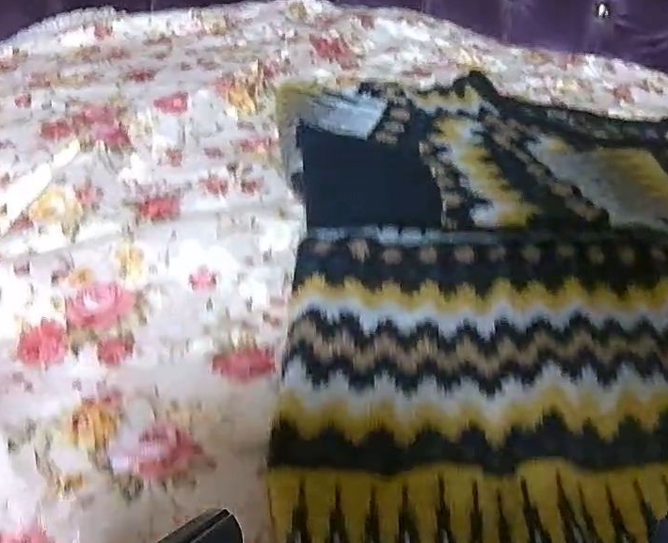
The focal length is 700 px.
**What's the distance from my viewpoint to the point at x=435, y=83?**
521mm.

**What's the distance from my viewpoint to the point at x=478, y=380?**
245mm.

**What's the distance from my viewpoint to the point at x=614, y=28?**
649mm.

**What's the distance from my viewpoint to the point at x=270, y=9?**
634mm.

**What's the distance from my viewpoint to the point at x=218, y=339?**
265mm.

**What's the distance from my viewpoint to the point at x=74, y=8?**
665mm.

